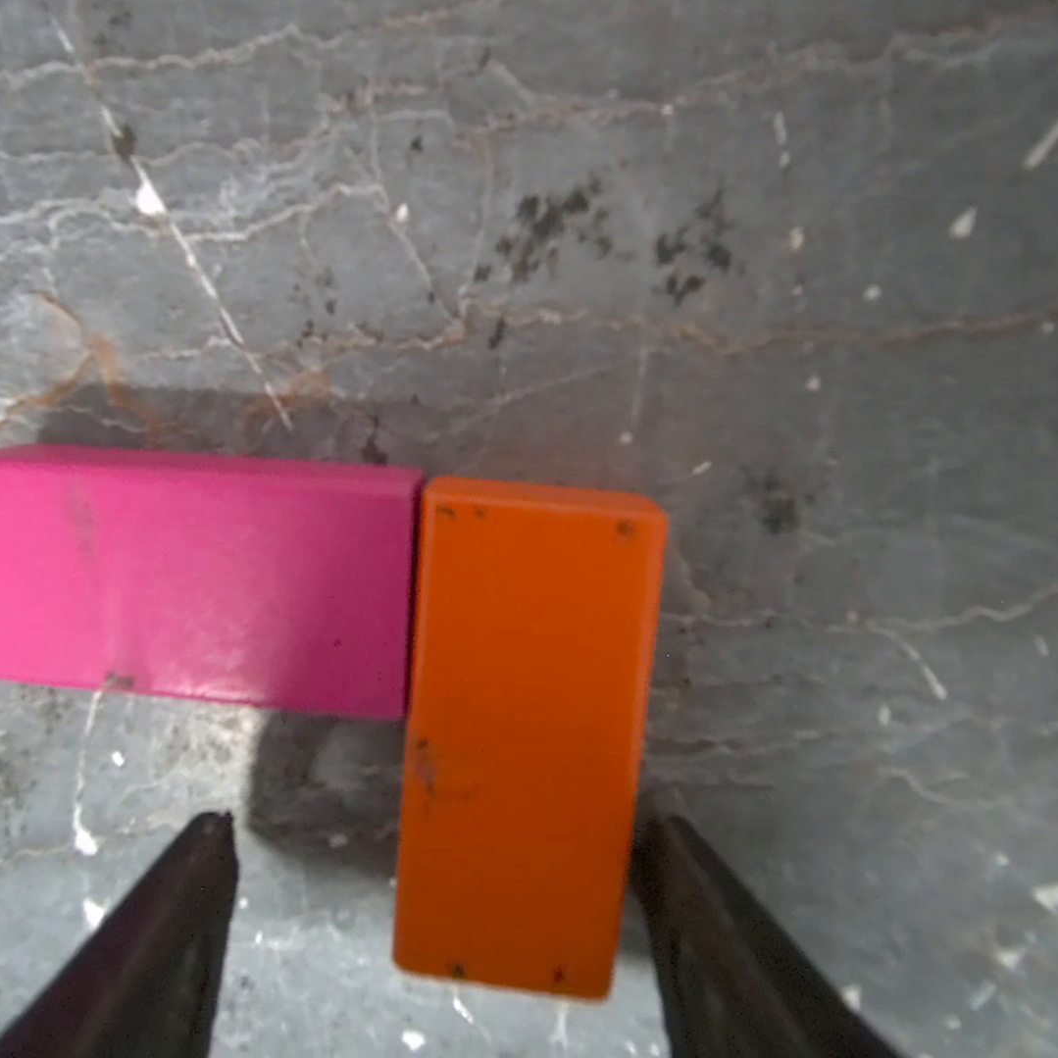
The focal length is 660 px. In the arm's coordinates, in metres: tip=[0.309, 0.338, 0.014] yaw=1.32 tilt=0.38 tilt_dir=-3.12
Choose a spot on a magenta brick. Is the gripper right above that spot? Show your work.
Magenta brick: at (153, 574)
Spot straight below the gripper: (453, 847)
Error right in the picture ≈ -0.037 m
Error up in the picture ≈ 0.040 m
Picture right, in the arm's axes = (cos(yaw), sin(yaw)) = (cos(1.32), sin(1.32)) = (0.248, 0.969)
Picture up, in the arm's axes = (-sin(yaw), cos(yaw)) = (-0.969, 0.248)
Move = error right * picture right + error up * picture up = -0.037 * (0.248, 0.969) + 0.040 * (-0.969, 0.248) = (-0.048, -0.026) m
New position = tip + move = (0.309, 0.338) + (-0.048, -0.026) = (0.261, 0.312) m
Distance to move = sqrt((-0.048)^2 + (-0.026)^2) = 0.055 m
Lined up (within 0.02 m)? 0.055 >= 0.02, so no
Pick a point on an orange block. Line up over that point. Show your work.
Orange block: at (538, 561)
Spot straight below the gripper: (453, 847)
Error right in the picture ≈ 0.011 m
Error up in the picture ≈ 0.042 m
Picture right, in the arm's axes = (cos(yaw), sin(yaw)) = (cos(1.32), sin(1.32)) = (0.248, 0.969)
Picture up, in the arm's axes = (-sin(yaw), cos(yaw)) = (-0.969, 0.248)
Move = error right * picture right + error up * picture up = 0.011 * (0.248, 0.969) + 0.042 * (-0.969, 0.248) = (-0.038, 0.021) m
New position = tip + move = (0.309, 0.338) + (-0.038, 0.021) = (0.271, 0.359) m
Distance to move = sqrt((-0.038)^2 + 0.021^2) = 0.043 m
Lined up before the move (within 0.02 m)? 0.043 >= 0.02, so no
